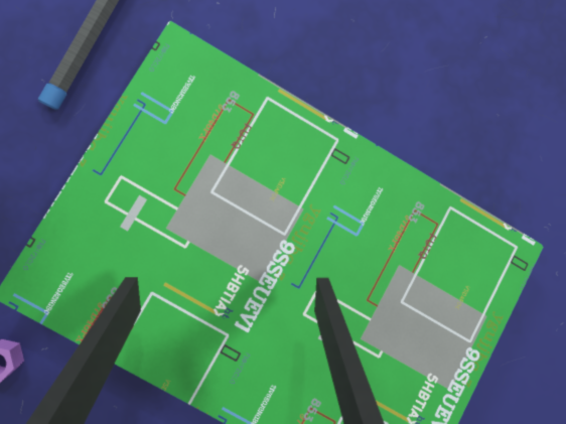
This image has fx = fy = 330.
up-down alignment to the pencil, tool frame: up: 0.11 m
point (165,164) vertical alignment error from the gripper axis, hand camera: up: 0.04 m
end effector approach offset of the pencil: 0.08 m
fingertips to the book: right: 0.01 m, up: 0.00 m, forward: 0.03 m
